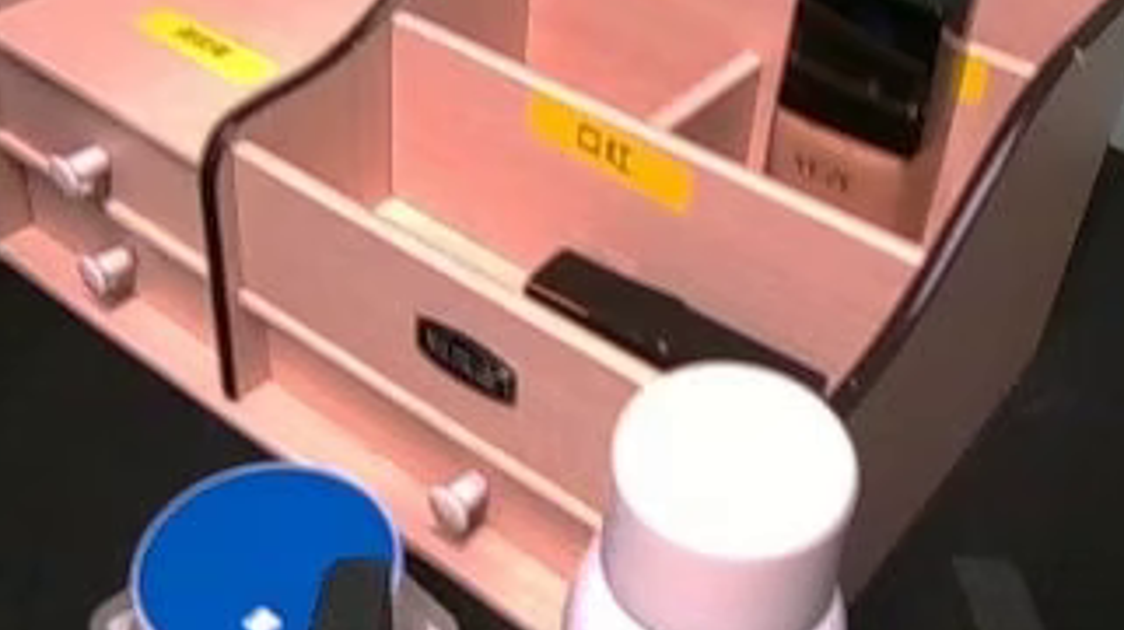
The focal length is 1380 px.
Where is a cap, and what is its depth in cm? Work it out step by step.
Location: (730, 460)
Opposite edges: (614, 495), (847, 523)
Size in the image = sqrt((847 - 614)^2 + (523 - 495)^2) = 235 px
Physical size: about 3.1 cm
Depth = focal length * physical size / size in the image = 1380 * 3.1 / 235 = 18.2 cm
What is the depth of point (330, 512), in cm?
29.2
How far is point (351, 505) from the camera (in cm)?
29.4
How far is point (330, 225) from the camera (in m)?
0.326
